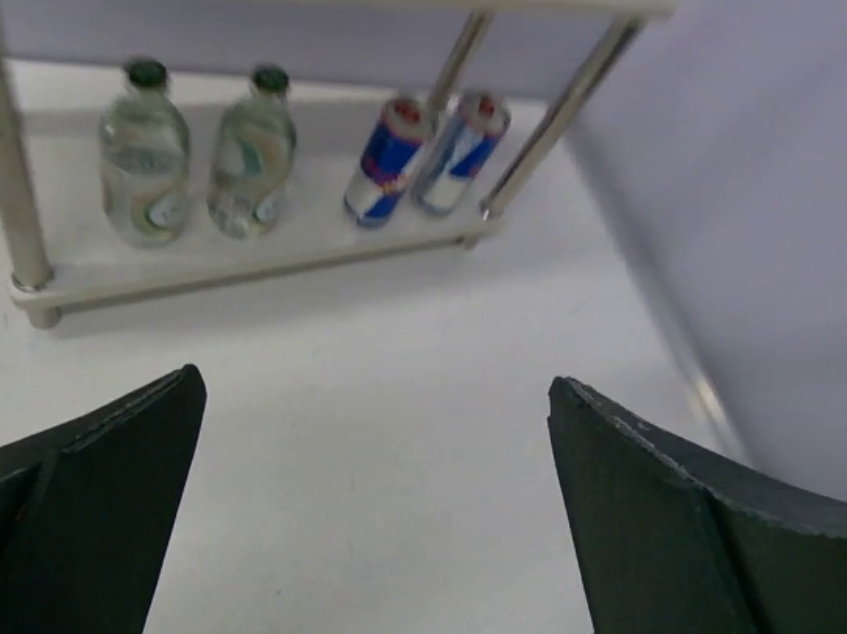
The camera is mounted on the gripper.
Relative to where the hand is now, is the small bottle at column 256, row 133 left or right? Relative to the end effector, the small bottle at column 256, row 133 falls on the left.
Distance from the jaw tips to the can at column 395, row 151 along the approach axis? The can at column 395, row 151 lies ahead of the gripper tips, along the gripper axis, by 36.7 centimetres.
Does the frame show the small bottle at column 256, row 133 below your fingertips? No.
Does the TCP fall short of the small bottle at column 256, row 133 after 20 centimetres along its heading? Yes.
